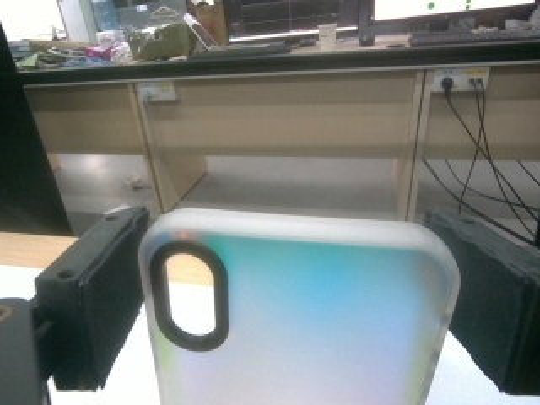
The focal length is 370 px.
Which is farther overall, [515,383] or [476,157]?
[476,157]

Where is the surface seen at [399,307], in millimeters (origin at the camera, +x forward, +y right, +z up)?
(81, 28, -23)

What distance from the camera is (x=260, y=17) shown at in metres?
1.70

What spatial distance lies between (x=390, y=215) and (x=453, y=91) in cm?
64.8

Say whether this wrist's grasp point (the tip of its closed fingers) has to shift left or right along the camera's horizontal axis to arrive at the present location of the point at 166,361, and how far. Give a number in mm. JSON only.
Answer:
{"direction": "left", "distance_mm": 29}

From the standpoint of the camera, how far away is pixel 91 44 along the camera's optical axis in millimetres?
1838

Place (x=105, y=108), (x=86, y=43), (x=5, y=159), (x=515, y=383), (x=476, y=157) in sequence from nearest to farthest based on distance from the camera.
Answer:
1. (x=515, y=383)
2. (x=5, y=159)
3. (x=476, y=157)
4. (x=105, y=108)
5. (x=86, y=43)

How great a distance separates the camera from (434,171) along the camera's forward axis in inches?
75.82

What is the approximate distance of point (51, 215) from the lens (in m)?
1.41

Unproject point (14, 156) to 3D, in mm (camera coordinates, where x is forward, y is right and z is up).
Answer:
(1295, -944, 171)

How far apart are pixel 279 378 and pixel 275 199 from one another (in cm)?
191.4

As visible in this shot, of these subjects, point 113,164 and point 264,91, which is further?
point 113,164

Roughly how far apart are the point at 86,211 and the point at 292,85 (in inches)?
51.83

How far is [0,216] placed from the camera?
1.37m

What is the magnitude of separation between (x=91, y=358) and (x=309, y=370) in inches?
1.94

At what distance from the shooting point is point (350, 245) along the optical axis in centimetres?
7.6

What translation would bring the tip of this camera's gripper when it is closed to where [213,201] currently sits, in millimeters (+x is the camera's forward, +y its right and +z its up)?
(1886, -315, 11)

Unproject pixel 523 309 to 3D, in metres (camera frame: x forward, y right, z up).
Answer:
(0.074, 0.049, -0.021)

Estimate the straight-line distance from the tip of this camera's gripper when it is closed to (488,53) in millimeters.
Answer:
1086

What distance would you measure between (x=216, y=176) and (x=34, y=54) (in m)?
1.15

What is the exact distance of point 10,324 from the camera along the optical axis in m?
0.06

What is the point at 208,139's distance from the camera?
167.5 centimetres

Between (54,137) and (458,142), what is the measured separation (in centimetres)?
183.6

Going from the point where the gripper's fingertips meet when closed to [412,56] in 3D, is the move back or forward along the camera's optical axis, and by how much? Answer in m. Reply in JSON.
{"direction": "forward", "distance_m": 0.889}

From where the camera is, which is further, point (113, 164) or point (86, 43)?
point (113, 164)

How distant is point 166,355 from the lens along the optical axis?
91 millimetres

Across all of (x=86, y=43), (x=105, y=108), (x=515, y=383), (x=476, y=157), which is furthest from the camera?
(x=86, y=43)
